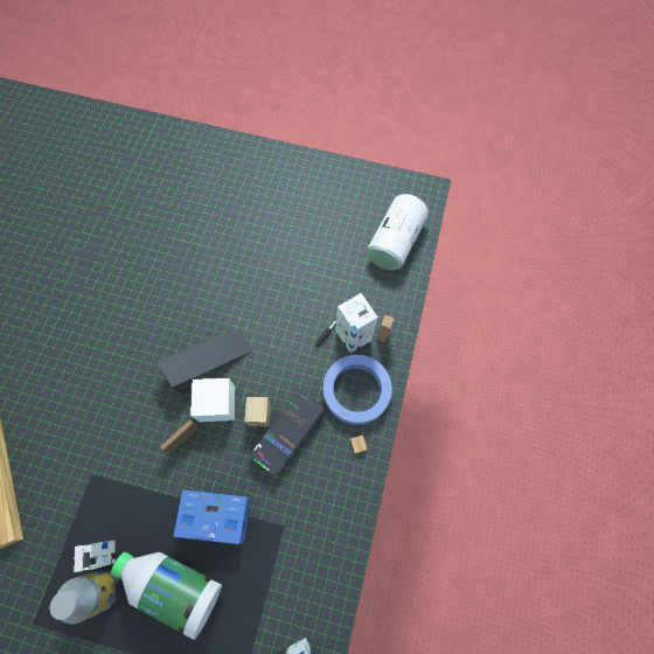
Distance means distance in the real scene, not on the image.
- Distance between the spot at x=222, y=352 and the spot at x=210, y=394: 8 cm
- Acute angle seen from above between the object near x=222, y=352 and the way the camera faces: 54°
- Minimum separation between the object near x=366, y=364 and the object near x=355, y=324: 1 cm
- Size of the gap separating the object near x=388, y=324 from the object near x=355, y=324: 1 cm
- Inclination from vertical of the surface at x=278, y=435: 90°
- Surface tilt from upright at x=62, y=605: 90°
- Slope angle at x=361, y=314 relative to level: 0°
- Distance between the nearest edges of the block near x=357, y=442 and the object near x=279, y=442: 6 cm
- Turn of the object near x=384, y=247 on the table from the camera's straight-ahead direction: 26°
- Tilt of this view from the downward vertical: 20°
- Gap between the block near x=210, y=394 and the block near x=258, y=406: 2 cm
